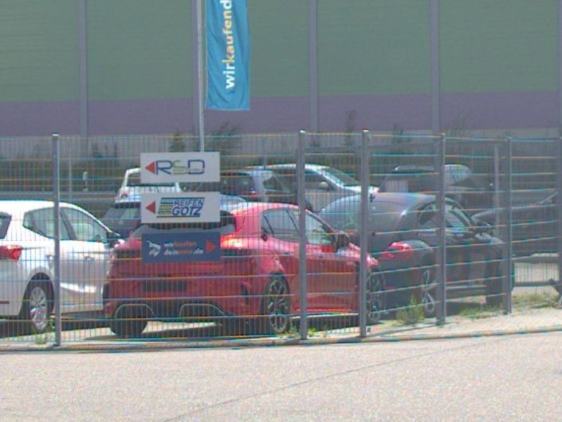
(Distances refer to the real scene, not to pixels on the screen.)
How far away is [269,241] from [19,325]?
3.62 m

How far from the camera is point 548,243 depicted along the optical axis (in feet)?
109

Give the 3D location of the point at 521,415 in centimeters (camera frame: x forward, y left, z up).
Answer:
(1750, -154, -129)

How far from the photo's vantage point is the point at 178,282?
28.0m

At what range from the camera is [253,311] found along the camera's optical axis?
27646mm

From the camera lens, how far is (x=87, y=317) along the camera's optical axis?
2719 centimetres

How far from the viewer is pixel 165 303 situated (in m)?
27.8

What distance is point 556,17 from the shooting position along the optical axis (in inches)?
3018

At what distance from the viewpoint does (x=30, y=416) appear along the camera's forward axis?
1792 cm

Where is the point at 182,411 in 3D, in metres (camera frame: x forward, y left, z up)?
(17.87, 0.65, -1.30)

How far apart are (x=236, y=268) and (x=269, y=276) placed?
1.19 feet

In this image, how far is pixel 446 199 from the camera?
29.5m

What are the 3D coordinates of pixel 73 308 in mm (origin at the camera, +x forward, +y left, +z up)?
(29590, 2245, -1049)

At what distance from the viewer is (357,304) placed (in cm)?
2982
